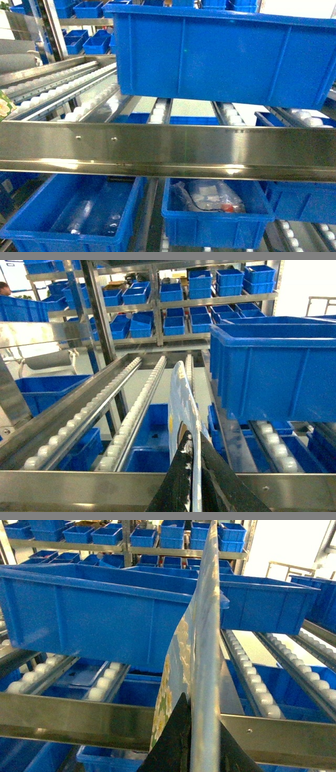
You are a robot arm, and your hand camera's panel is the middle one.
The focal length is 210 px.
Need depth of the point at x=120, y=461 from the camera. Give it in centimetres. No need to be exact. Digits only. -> 43
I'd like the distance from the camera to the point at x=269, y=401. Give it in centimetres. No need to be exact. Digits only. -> 45
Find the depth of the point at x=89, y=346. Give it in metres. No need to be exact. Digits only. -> 1.08
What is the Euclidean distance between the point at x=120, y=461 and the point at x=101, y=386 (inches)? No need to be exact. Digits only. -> 20
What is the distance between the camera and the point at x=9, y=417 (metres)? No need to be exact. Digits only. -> 0.51
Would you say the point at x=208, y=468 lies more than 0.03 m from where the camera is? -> Yes.
